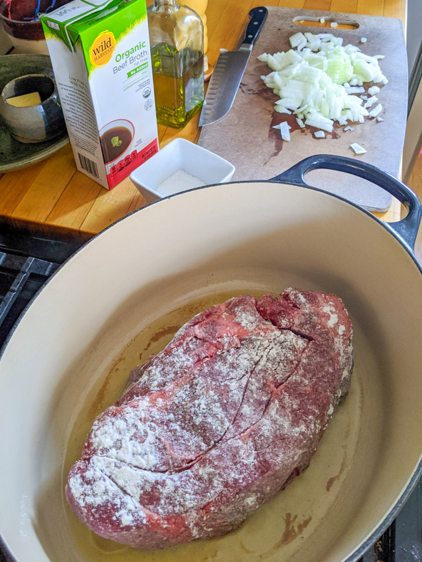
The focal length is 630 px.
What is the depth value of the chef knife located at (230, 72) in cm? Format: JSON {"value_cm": 97.9}
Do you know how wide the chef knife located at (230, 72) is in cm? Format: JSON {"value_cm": 4.3}
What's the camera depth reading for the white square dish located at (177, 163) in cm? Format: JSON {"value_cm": 84.2}
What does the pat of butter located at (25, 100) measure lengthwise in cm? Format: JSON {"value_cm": 4.4}
